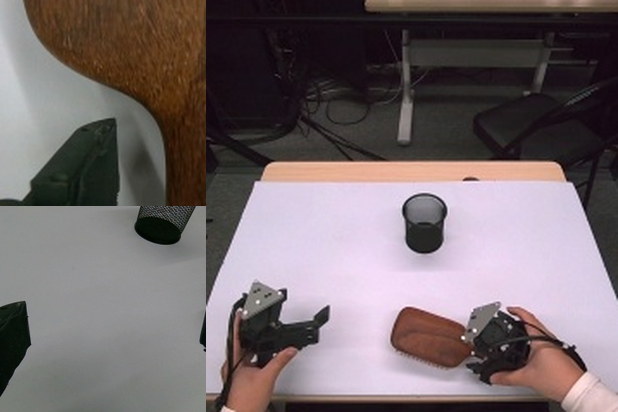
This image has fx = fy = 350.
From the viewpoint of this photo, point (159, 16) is 82 mm away.
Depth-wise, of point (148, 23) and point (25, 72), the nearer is point (148, 23).
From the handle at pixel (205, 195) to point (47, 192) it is 39 mm.
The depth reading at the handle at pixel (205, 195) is 84 mm.
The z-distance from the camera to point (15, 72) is 124 mm.
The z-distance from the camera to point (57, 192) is 65 mm.
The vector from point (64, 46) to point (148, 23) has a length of 21 mm.
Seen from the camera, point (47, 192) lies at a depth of 65 mm.
